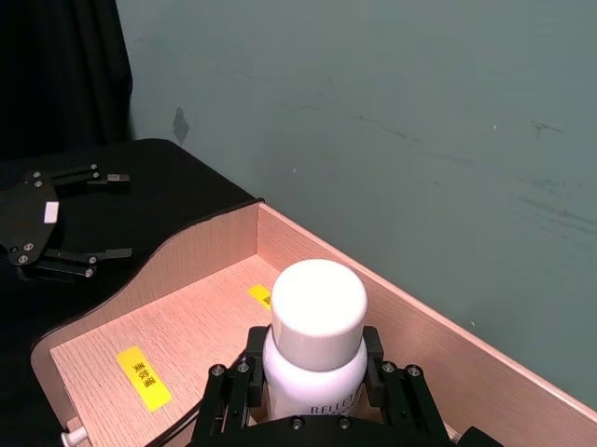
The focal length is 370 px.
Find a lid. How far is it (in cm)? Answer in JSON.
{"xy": [318, 295], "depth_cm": 12.6}
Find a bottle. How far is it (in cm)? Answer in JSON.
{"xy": [313, 348], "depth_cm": 11.9}
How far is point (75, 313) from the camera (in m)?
0.369
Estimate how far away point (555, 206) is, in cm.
29.5
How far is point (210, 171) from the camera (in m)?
0.682
